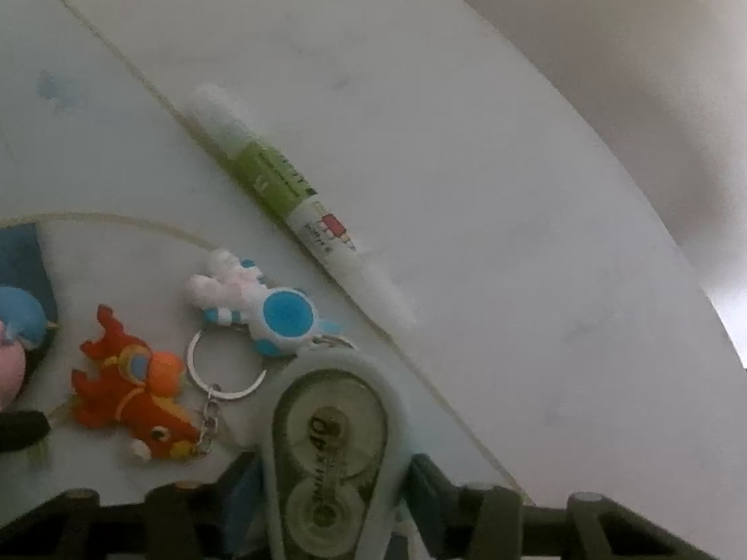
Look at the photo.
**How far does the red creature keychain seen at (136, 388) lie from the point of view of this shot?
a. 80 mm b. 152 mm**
b

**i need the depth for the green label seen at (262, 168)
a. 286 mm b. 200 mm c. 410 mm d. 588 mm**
b

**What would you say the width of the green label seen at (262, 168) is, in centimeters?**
1.9 cm

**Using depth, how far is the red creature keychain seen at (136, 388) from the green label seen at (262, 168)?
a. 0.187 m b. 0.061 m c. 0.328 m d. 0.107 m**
d

